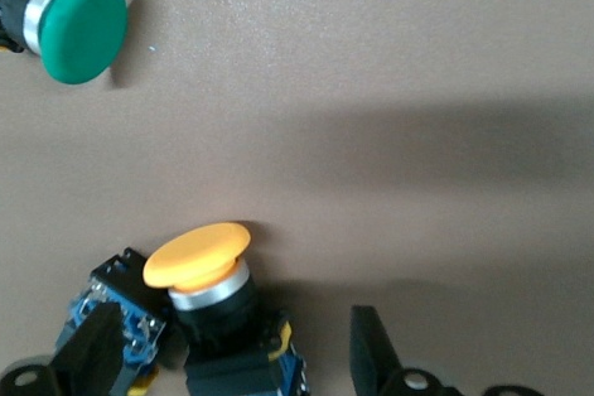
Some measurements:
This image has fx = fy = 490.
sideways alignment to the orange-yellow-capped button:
Left by 1.3 centimetres.
